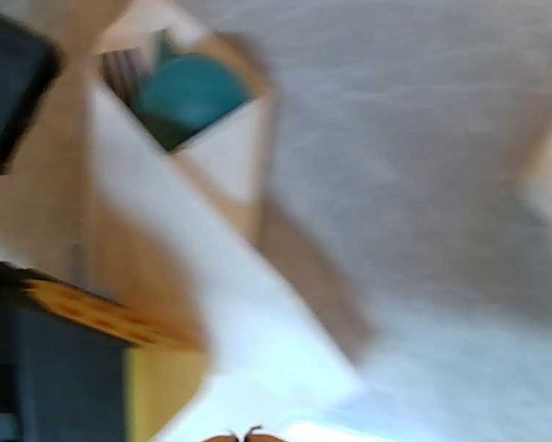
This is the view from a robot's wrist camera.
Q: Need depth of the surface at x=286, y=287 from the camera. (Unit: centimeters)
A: around 16.4 centimeters
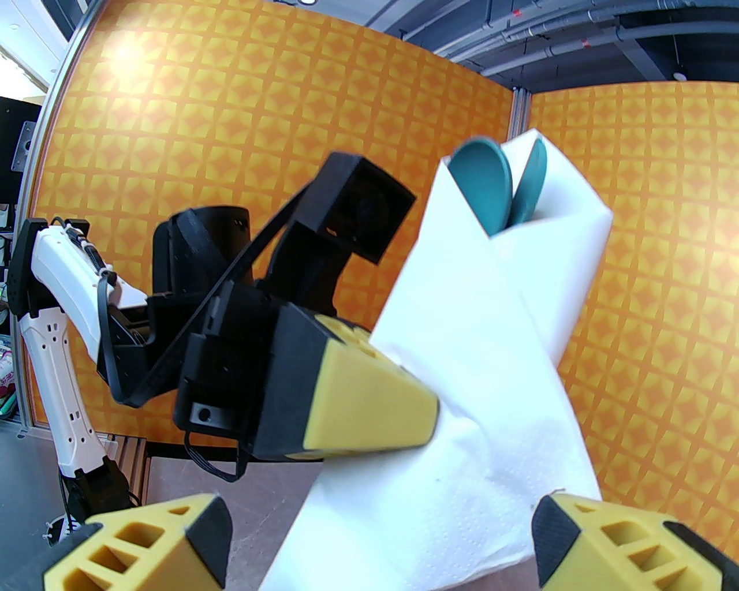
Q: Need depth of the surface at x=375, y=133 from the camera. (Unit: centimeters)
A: around 71.8 centimeters
